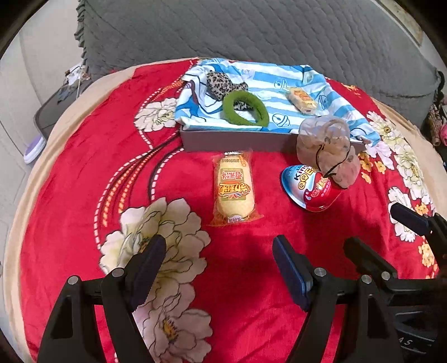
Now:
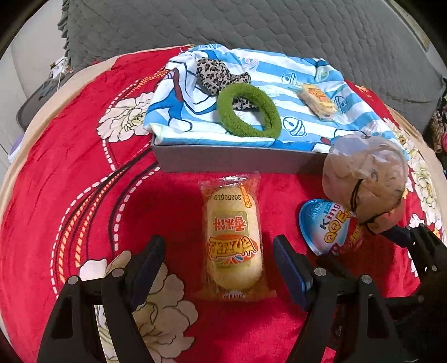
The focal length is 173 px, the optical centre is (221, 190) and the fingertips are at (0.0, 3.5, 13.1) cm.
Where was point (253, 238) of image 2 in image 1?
[247, 183]
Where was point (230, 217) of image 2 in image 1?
[232, 171]
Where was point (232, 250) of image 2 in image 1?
[233, 190]
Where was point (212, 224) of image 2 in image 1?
[220, 175]
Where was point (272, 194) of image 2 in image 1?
[262, 163]
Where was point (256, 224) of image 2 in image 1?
[249, 176]
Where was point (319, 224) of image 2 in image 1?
[294, 177]
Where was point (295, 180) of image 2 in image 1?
[280, 155]
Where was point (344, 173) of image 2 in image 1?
[310, 145]
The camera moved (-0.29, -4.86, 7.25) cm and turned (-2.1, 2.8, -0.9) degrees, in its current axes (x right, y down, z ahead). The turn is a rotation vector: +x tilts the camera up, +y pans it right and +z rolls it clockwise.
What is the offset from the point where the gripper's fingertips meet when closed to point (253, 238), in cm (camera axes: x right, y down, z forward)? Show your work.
Same point in image 1: (247, 183)
Lens distortion: small
With the camera's turn undone = (247, 183) rotated by (2.1, -2.8, 0.9) degrees = (239, 177)
Shift in y = 177 - 238 = -61 px
Pixels from centre = 177 - 190 = -13 px
Depth = (focal length * move down - pixels from centre * move ahead) / shift = (173 * (-4.86) - (-13) * 7.25) / (-61) = (-840.78 - (-94.25)) / (-61) = -746.53 / (-61) = 12.2 cm
Right of the camera: about 2.4 cm
Down from the camera: about 3.5 cm
From the fingertips = (right, down, depth) - fingertips = (2.4, 3.5, 12.2) - (0.0, 3.5, 13.1) = (2.4, 0.0, -0.9) cm
Would the fingertips close on that exact spot? maybe
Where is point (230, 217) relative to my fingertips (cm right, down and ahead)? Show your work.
Same point in image 1: (232, 171)
Lens distortion: small
With the camera's turn undone = (232, 171) rotated by (2.1, -2.8, 0.9) degrees = (224, 165)
Shift in y = 165 - 217 = -52 px
Pixels from centre = 165 - 190 = -25 px
Depth = (focal length * move down - pixels from centre * move ahead) / shift = (173 * (-4.86) - (-25) * 7.25) / (-52) = (-840.78 - (-181.25)) / (-52) = -659.53 / (-52) = 12.7 cm
Right of the camera = (x - centre x) * depth / focal length = (230 - 221) * 12.7 / 173 = 0.7 cm
Down from the camera = (y - centre y) * depth / focal length = (217 - 190) * 12.7 / 173 = 2.0 cm
From the fingertips = (right, down, depth) - fingertips = (0.7, 2.0, 12.7) - (0.0, 3.5, 13.1) = (0.7, -1.5, -0.4) cm
Would the fingertips close on that exact spot? maybe
